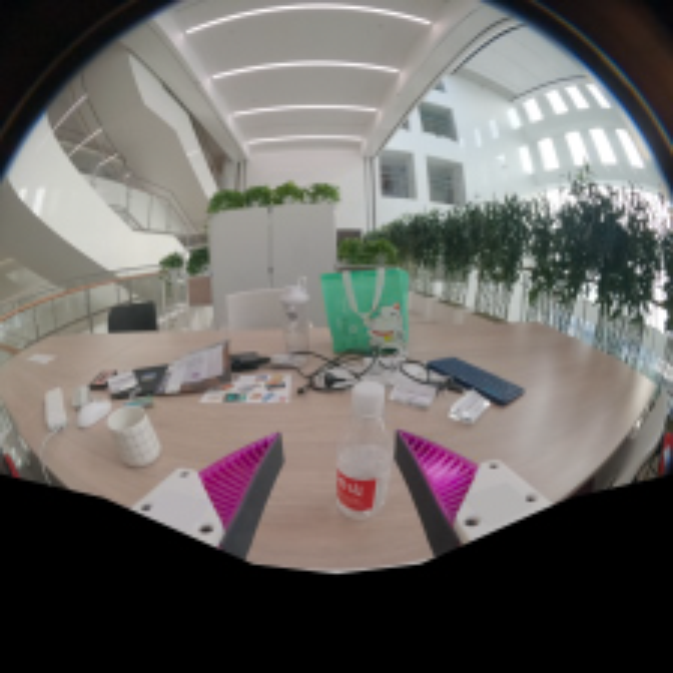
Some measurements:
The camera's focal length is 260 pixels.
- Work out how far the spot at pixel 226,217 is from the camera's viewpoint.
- 108.3 inches.
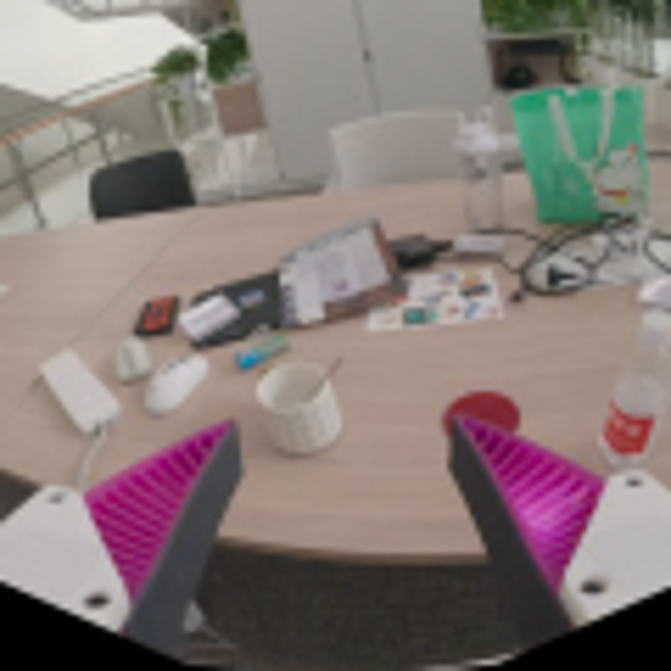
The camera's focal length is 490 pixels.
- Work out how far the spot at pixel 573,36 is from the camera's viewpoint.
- 98.0 inches.
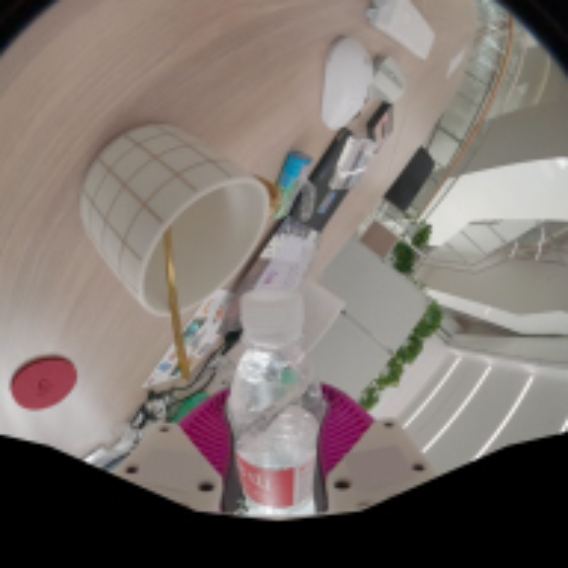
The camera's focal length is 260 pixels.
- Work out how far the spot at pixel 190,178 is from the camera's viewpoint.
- 3.9 inches.
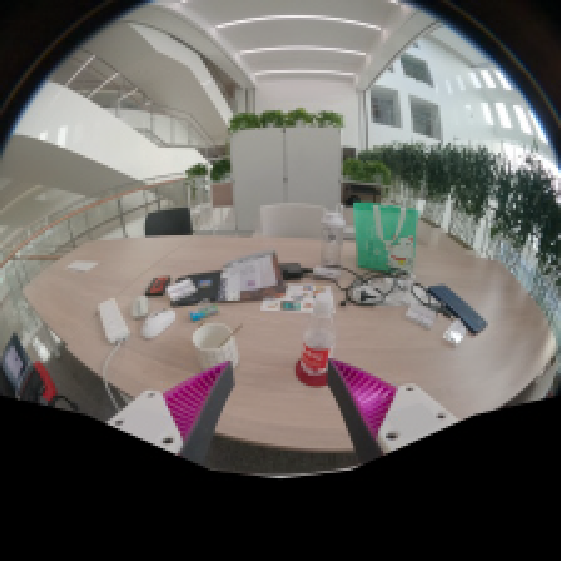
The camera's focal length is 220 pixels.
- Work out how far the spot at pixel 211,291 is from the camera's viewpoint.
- 25.8 inches.
